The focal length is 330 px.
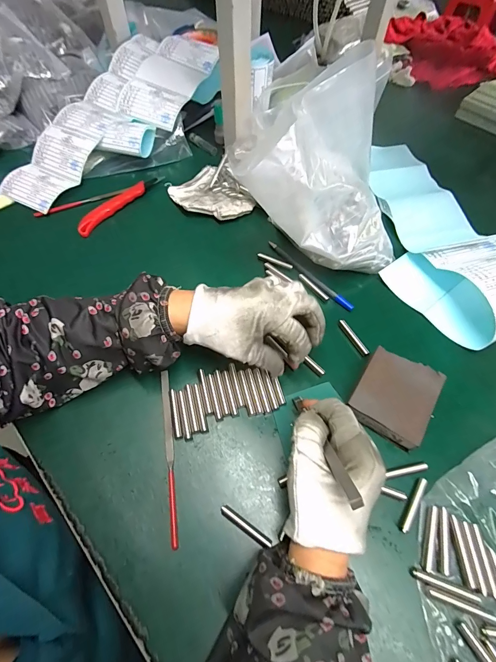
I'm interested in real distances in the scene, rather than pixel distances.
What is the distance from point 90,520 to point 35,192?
17.62 inches

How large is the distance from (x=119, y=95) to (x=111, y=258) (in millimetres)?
268

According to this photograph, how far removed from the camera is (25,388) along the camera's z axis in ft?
0.932

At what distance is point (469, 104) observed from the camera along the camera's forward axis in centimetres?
60.3

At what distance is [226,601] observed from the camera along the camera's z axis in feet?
0.820

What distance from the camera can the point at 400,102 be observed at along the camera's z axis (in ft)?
2.310

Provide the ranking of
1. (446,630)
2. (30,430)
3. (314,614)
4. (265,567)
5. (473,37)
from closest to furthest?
(314,614) < (265,567) < (446,630) < (30,430) < (473,37)

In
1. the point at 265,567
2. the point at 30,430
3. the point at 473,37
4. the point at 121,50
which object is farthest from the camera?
the point at 473,37

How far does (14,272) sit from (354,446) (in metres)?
0.499

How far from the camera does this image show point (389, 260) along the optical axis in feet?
1.373

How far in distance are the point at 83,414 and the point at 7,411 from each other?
6.1 centimetres

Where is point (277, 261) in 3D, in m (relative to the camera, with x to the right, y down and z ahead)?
(0.037, -0.089, 0.417)

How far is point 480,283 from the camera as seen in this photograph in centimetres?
34.7

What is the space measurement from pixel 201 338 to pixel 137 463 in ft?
0.421

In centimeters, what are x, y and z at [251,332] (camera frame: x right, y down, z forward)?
(0.3, 0.1, 28.3)

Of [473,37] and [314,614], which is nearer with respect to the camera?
[314,614]

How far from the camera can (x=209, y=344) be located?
0.964 feet

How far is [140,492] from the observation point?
0.936ft

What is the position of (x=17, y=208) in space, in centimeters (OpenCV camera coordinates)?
(-33.6, -17.8, 47.8)

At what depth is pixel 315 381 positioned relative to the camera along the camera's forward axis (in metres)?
0.342

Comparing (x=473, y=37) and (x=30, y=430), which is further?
(x=473, y=37)

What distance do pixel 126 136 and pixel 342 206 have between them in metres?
0.349

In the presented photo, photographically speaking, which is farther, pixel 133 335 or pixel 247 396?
pixel 247 396
